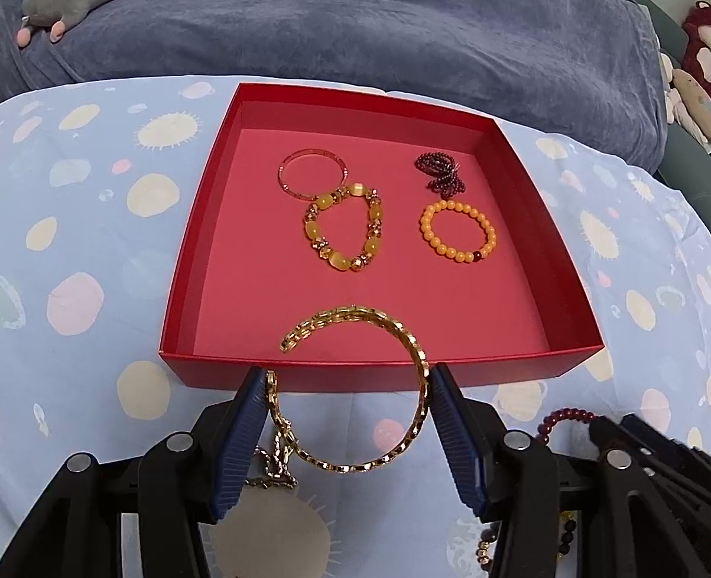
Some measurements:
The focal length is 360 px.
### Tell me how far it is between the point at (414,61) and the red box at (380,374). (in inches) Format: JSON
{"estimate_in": 30.5}

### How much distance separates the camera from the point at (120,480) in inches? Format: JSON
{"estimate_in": 2.6}

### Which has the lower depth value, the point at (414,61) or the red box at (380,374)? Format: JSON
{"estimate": "red box at (380,374)"}

